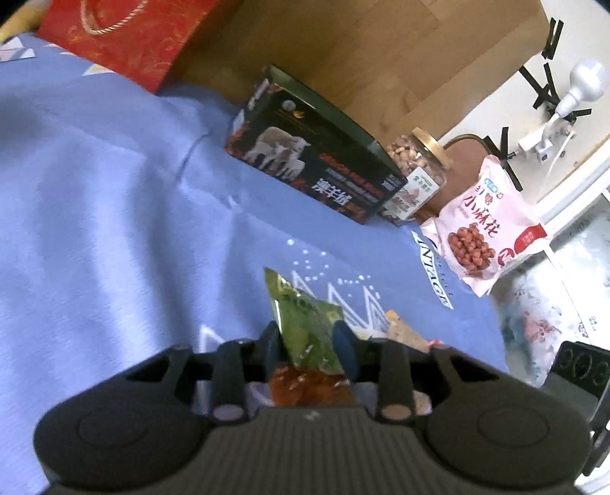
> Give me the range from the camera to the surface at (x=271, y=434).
5.2 cm
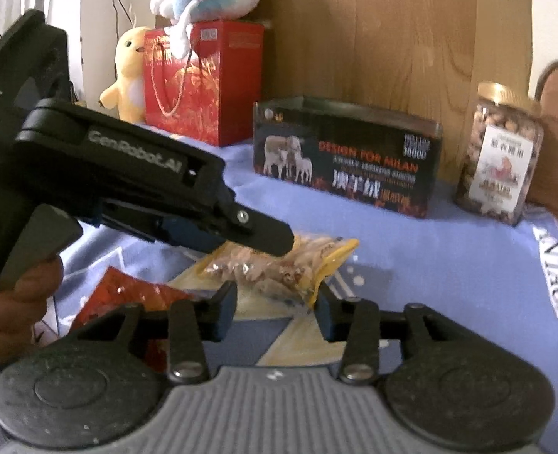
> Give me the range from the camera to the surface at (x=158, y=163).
8.7 cm
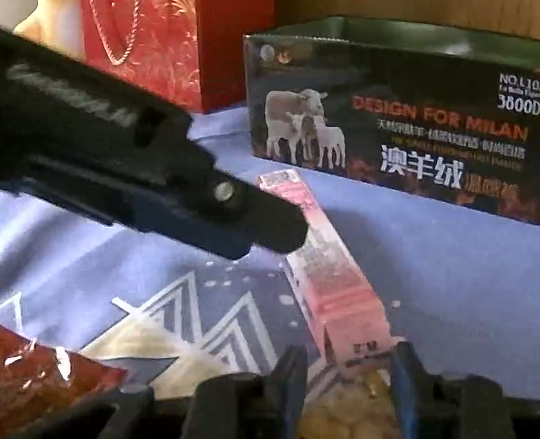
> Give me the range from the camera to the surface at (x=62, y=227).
27.2 cm
